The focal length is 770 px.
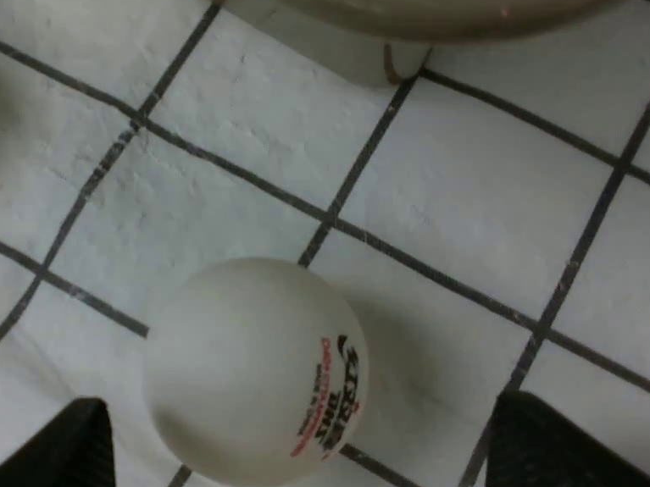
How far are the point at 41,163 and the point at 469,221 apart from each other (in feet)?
0.306

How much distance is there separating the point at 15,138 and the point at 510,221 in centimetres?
10.9

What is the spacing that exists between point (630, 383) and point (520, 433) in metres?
0.060

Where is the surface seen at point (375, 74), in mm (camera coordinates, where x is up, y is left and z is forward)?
(35, -10, 159)

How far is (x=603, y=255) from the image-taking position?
0.526 ft

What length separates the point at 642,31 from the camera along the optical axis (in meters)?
0.174

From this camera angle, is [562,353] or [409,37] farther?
[562,353]

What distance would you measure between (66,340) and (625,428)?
111 millimetres

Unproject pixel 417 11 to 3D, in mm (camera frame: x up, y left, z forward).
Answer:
(23, -9, 77)

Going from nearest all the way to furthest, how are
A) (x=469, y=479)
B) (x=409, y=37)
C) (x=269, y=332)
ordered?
(x=409, y=37) < (x=269, y=332) < (x=469, y=479)

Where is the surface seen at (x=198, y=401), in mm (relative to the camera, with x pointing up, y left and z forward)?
(-25, 20, 121)

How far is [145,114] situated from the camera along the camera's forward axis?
169 millimetres

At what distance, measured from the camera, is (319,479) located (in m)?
0.148

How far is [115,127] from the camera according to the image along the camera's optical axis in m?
0.167

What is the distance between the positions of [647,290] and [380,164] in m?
0.059

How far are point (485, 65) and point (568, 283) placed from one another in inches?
1.99

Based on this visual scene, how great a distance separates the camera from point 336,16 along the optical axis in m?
0.080

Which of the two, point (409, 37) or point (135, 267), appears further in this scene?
point (135, 267)

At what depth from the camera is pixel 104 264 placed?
159 mm

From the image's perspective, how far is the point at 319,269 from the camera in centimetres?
15.9

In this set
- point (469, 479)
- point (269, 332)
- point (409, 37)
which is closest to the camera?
point (409, 37)

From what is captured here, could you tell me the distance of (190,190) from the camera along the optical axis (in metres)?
0.164

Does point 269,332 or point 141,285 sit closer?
point 269,332
